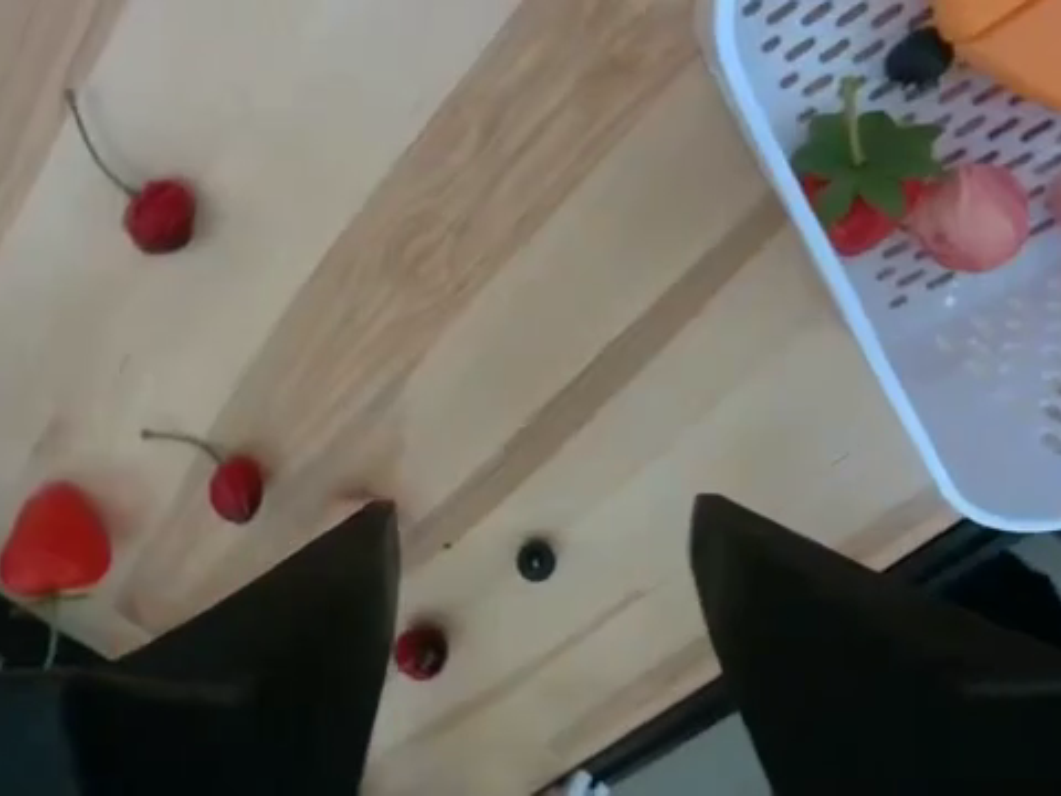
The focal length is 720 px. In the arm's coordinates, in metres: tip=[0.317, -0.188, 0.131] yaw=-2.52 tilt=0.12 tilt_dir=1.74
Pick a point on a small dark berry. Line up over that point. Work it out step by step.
Small dark berry: pixel (533, 560)
Spot straight below the gripper: (530, 279)
Gap right in the image ≈ 0.004 m
Gap up in the image ≈ -0.111 m
Image right, in the arm's axes = (cos(yaw), sin(yaw)) = (cos(-2.52), sin(-2.52)) = (-0.813, -0.582)
Image up, in the arm's axes = (-sin(yaw), cos(yaw)) = (0.582, -0.813)
Move = gap right × image right + gap up × image up = 0.004 × (-0.813, -0.582) + (-0.111) × (0.582, -0.813) = (-0.068, 0.088) m
Target = tip + move = (0.317, -0.188) + (-0.068, 0.088) = (0.249, -0.100) m
Length of the move = √((-0.068)² + 0.088²) = 0.111 m
Already lined up (within 0.02 m)? 0.111 ≥ 0.02, so no
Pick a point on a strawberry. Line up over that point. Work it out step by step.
Strawberry: pixel (860, 189)
Spot straight below the gripper: (530, 279)
Gap right in the image ≈ 0.088 m
Gap up in the image ≈ 0.033 m
Image right, in the arm's axes = (cos(yaw), sin(yaw)) = (cos(-2.52), sin(-2.52)) = (-0.813, -0.582)
Image up, in the arm's axes = (-sin(yaw), cos(yaw)) = (0.582, -0.813)
Move = gap right × image right + gap up × image up = 0.088 × (-0.813, -0.582) + 0.033 × (0.582, -0.813) = (-0.052, -0.078) m
Target = tip + move = (0.317, -0.188) + (-0.052, -0.078) = (0.265, -0.266) m
Length of the move = √((-0.052)² + (-0.078)²) = 0.094 m
Already lined up (within 0.02 m)? 0.094 ≥ 0.02, so no
